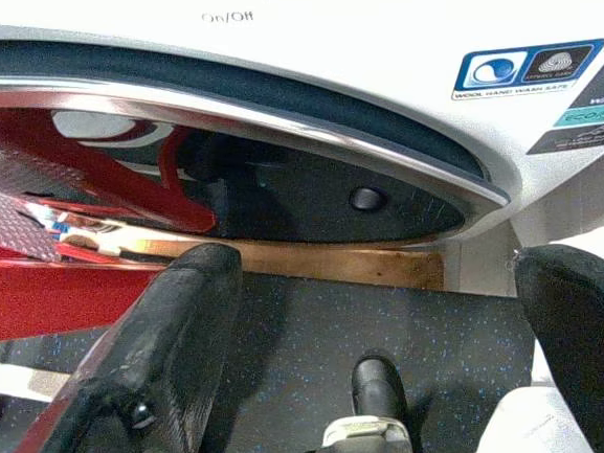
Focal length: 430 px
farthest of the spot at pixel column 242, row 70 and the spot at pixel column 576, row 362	The spot at pixel column 242, row 70.
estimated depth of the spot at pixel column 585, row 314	74 millimetres.
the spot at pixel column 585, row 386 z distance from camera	78 millimetres.
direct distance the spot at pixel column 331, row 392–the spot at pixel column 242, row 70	549 millimetres.
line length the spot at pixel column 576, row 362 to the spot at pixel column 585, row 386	4 millimetres.
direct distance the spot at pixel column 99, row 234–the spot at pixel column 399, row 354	545 millimetres.
